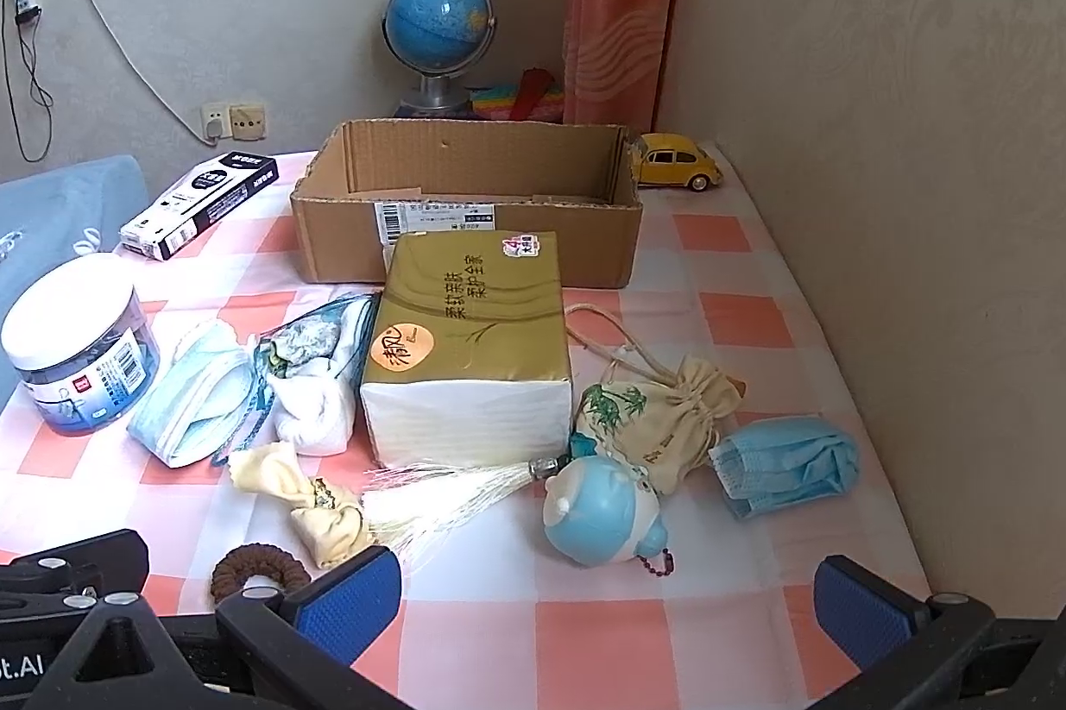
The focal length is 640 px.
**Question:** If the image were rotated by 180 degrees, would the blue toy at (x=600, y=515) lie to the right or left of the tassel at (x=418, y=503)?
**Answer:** Left.

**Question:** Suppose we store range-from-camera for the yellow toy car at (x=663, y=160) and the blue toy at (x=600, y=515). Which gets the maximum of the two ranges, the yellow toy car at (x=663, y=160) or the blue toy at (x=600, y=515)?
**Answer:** The yellow toy car.

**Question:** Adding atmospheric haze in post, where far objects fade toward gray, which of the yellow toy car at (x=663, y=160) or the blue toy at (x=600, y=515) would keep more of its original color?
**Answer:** The blue toy.

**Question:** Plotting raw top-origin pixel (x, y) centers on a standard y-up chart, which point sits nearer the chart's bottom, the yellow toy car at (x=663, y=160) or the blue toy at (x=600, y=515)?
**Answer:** The yellow toy car.

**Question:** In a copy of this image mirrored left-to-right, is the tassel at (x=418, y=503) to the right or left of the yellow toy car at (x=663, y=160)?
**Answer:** Right.

